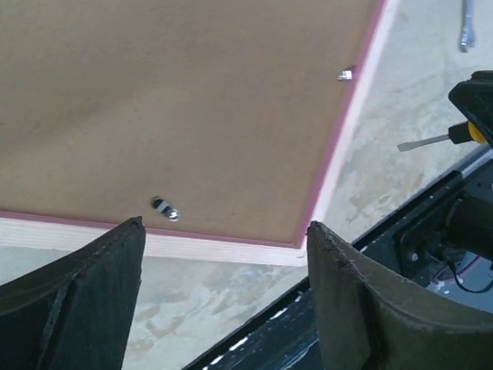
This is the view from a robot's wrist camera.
- the steel wrench sideways distance from gripper: right by 235 millimeters
- lateral gap to the yellow-handled screwdriver at column 464, row 132: right by 146 millimeters
- measured depth of the yellow-handled screwdriver at column 464, row 132: 245 millimeters
